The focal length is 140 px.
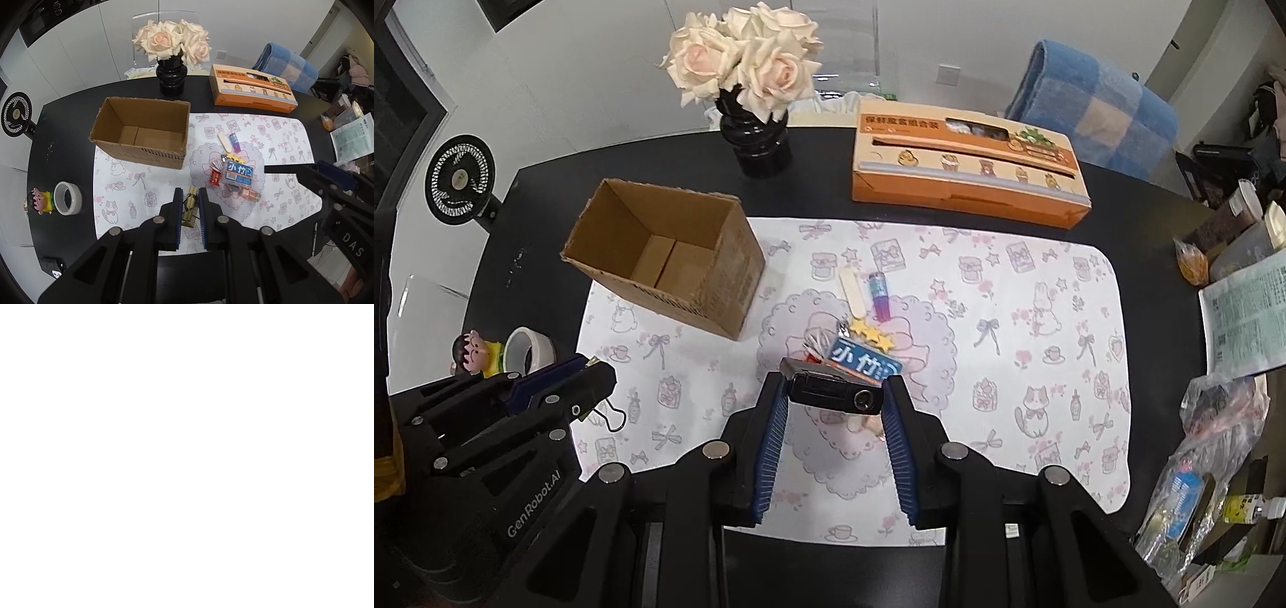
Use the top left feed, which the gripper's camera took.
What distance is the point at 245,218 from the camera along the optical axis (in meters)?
0.350

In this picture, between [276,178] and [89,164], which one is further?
[276,178]

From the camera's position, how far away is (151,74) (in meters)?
0.790

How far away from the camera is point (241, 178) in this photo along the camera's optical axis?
1.108 ft

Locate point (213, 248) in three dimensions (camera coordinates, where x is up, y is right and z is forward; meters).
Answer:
(-0.052, 0.013, 0.067)

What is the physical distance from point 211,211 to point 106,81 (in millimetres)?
1595

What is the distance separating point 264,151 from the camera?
0.414 m

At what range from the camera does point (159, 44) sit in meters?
0.230

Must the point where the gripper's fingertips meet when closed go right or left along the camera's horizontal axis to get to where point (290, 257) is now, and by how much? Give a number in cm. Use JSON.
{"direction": "right", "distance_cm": 5.0}

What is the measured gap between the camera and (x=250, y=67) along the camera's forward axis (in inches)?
48.82

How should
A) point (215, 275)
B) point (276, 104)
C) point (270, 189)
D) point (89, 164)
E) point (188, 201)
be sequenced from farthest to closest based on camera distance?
point (276, 104) → point (270, 189) → point (89, 164) → point (215, 275) → point (188, 201)

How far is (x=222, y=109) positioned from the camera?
442 millimetres

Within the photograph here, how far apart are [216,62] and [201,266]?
1.502 metres

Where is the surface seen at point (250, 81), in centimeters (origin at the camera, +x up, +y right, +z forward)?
(24.2, 19.9, 40.7)

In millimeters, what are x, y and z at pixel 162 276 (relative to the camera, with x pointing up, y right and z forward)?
(-331, -78, 280)

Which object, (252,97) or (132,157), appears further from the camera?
(252,97)

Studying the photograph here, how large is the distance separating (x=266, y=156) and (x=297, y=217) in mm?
252

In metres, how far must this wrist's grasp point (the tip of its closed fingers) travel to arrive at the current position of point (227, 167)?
0.230

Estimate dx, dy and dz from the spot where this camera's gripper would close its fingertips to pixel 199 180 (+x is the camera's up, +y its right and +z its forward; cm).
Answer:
(-3.3, 2.2, 23.8)

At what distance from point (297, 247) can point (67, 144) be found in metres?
0.884

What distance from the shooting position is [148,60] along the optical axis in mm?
832

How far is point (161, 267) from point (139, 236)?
0.347 meters

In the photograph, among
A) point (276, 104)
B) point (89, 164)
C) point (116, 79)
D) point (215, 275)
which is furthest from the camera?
point (116, 79)

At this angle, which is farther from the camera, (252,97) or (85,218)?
(252,97)

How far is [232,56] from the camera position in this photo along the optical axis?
3.635ft

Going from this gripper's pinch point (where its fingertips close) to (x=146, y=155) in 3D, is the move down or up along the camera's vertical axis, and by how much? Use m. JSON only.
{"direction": "up", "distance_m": 0.032}

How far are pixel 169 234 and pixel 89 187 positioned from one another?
1.250 feet
